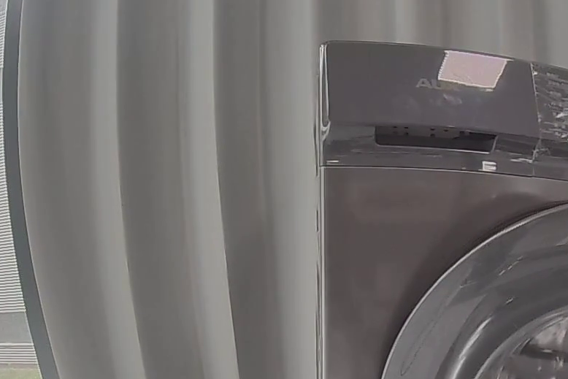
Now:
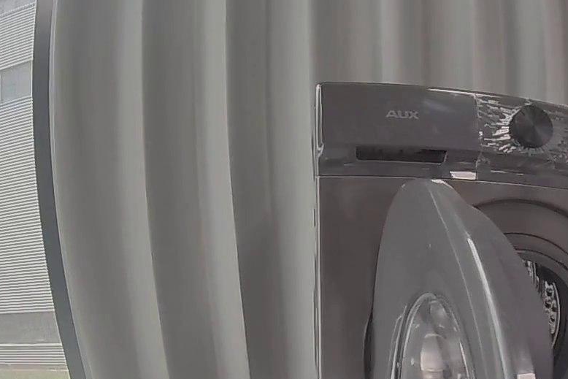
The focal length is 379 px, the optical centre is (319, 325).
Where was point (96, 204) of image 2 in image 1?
[68, 206]
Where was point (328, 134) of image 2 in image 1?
[336, 110]
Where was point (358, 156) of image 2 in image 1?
[377, 139]
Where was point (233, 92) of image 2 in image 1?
[222, 74]
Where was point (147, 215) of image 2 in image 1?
[123, 219]
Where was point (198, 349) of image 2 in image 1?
[184, 370]
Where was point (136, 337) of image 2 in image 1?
[115, 355]
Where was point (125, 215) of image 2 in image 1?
[100, 219]
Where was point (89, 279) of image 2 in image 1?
[62, 291]
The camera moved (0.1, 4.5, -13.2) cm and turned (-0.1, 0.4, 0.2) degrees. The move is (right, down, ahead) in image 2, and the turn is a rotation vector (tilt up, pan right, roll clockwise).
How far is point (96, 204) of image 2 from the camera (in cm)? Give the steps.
Same point in image 1: (68, 206)
Lens distortion: too large to triangulate
Depth by eye ≈ 88.2 cm
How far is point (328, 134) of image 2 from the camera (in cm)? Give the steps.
Same point in image 1: (336, 110)
Lens distortion: too large to triangulate
Depth by eye ≈ 45.3 cm
